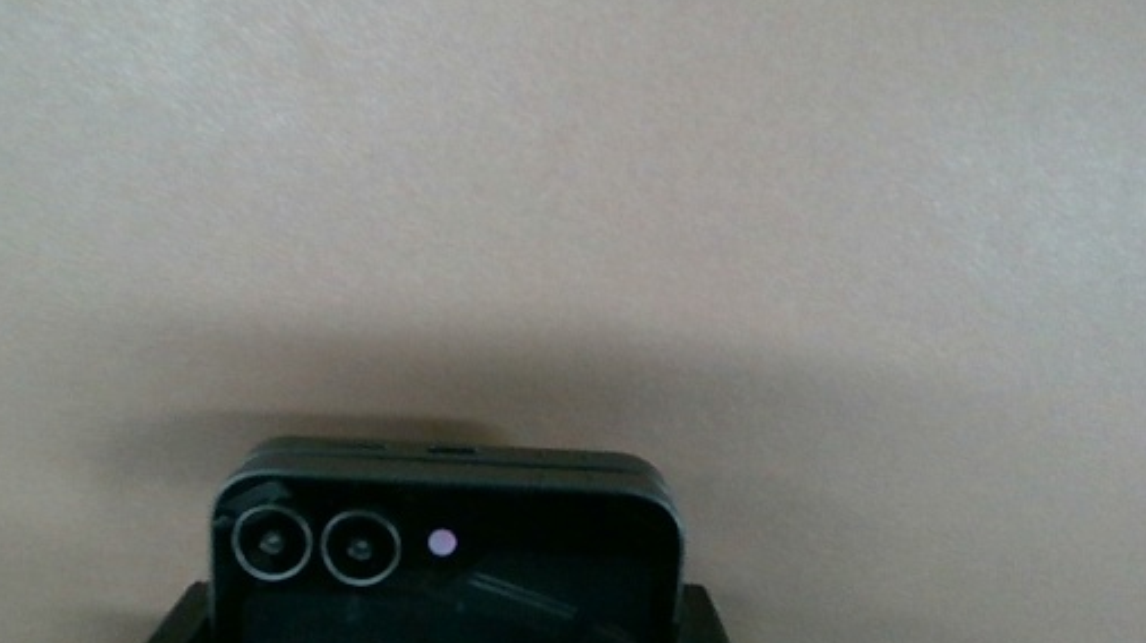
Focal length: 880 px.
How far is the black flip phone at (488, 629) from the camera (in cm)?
13.0
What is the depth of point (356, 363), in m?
0.16
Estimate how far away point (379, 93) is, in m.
0.15
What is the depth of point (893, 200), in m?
0.17
